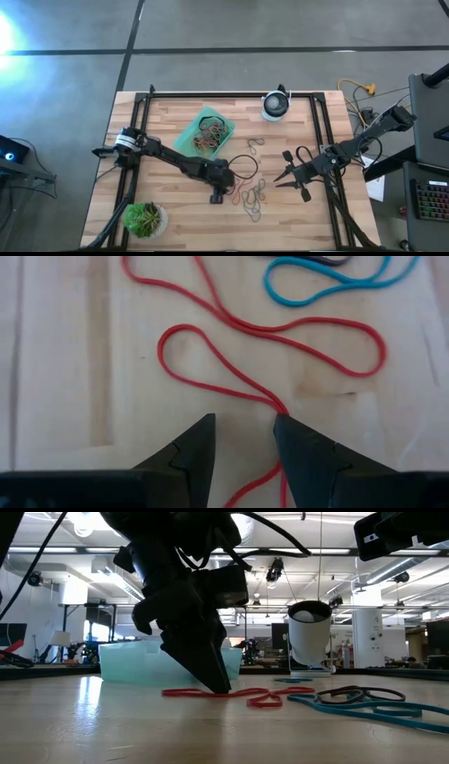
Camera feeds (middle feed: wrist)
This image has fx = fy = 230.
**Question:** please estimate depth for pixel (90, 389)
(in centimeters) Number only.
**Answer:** 10.7

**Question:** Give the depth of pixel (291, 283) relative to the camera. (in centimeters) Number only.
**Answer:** 12.2

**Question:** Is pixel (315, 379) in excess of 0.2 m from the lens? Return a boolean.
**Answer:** false

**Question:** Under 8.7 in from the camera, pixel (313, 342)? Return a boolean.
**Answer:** true

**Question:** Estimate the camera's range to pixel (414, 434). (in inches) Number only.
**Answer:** 4.5

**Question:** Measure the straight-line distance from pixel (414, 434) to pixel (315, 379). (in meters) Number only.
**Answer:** 0.057

